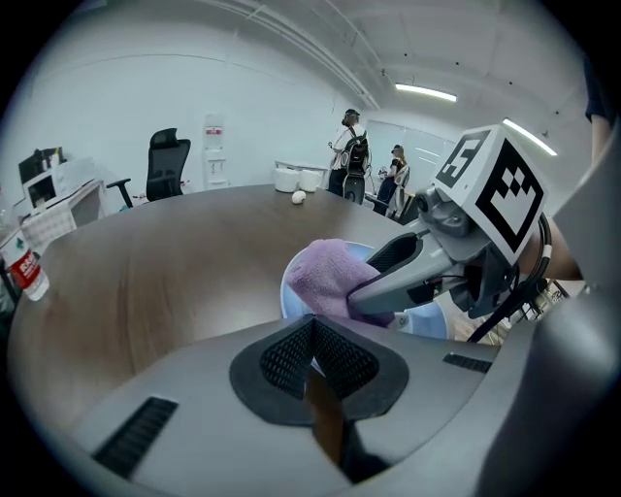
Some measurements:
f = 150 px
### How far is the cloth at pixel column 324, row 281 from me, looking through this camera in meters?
It's roughly 0.128 m from the lens.

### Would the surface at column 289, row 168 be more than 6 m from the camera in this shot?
no

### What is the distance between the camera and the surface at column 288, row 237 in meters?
The surface at column 288, row 237 sits about 0.325 m away.

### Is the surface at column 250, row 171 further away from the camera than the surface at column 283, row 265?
yes

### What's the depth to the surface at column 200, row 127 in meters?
1.453 m from the camera.

